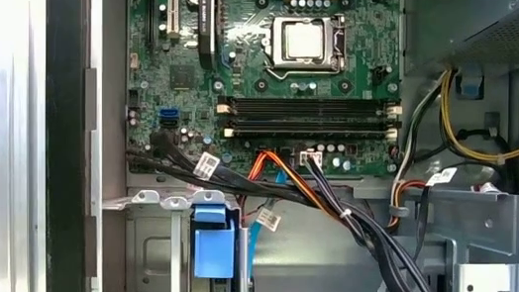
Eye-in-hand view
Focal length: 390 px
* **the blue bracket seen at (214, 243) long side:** 4 centimetres.
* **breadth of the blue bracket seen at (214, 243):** 2 centimetres.
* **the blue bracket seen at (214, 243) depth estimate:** 21 centimetres.
